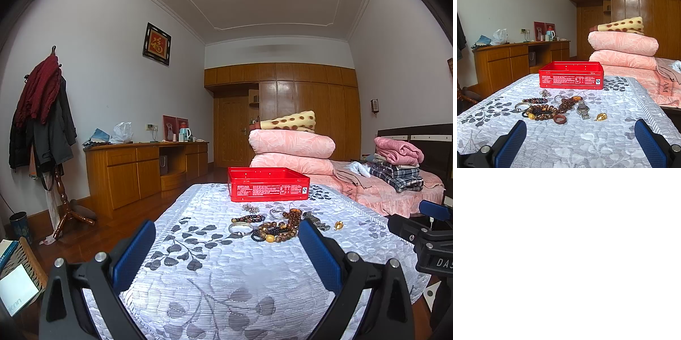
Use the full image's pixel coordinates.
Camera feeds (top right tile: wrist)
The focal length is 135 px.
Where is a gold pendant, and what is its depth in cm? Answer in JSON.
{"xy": [600, 116], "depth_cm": 31.4}
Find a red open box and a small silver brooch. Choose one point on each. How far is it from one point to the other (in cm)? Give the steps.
Red open box: at (571, 75), depth ≈ 48.7 cm
Small silver brooch: at (545, 93), depth ≈ 45.0 cm
Gap across the image ≈ 10.7 cm
Depth gap = 48.7 − 45.0 = 3.7 cm
Total distance = √(gap across the image² + depth gap²) = √(10.7² + 3.7²) = 11.3 cm
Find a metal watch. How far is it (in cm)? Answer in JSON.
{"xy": [583, 110], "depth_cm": 33.9}
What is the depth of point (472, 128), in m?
0.225
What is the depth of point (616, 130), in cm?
26.3
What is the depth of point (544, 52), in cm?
260.1
